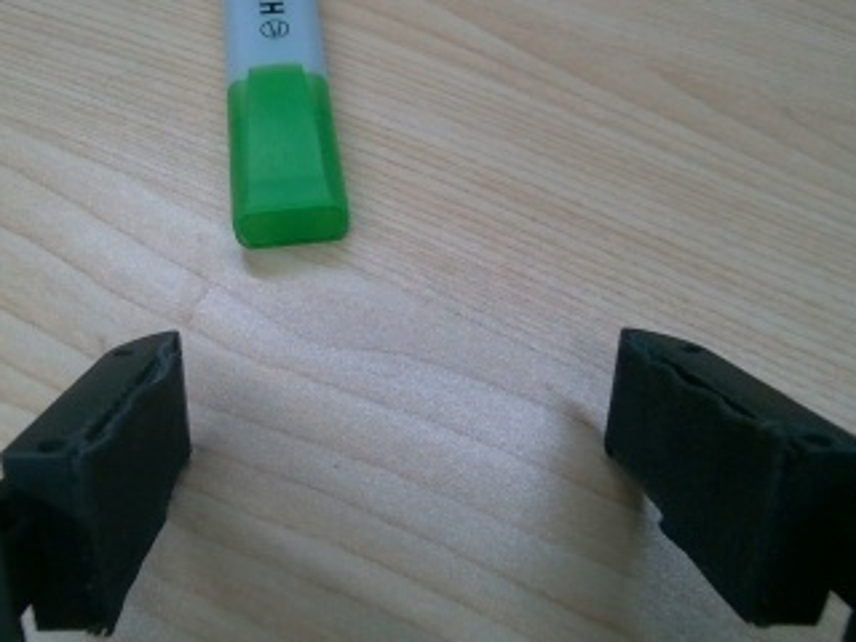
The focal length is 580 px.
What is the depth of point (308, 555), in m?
0.099
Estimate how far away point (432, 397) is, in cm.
11.3
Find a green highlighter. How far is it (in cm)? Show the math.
Pixel: (287, 175)
Endpoints: (231, 125), (332, 117)
Size in the image = sqrt((332 - 231)^2 + (125 - 117)^2) = 101 px
Real size: about 2.3 cm
Depth = focal length * real size / size in the image = 580 * 2.3 / 101 = 13.2 cm
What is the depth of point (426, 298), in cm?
12.3
